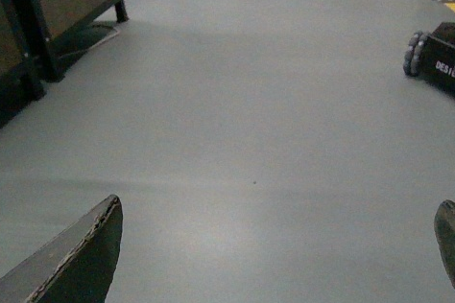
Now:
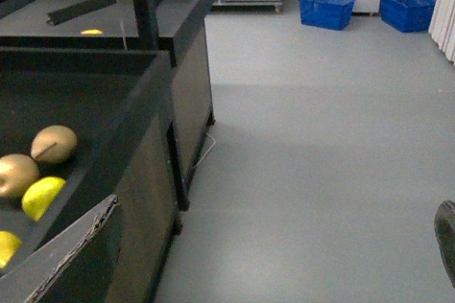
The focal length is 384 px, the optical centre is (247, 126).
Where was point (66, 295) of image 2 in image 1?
on the gripper
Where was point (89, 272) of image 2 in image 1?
on the gripper
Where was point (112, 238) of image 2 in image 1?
on the gripper
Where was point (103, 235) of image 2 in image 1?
on the gripper
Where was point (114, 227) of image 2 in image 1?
on the gripper
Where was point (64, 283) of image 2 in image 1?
on the gripper
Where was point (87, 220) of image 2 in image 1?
on the gripper
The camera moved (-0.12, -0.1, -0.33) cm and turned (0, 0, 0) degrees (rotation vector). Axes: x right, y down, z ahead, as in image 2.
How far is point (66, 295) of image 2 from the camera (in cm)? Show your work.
Match in image 1: it moves with the camera, so can't triangulate
Depth by eye ≈ 7.4 cm
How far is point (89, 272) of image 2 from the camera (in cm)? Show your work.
Match in image 1: it moves with the camera, so can't triangulate
Depth by eye ≈ 8.2 cm
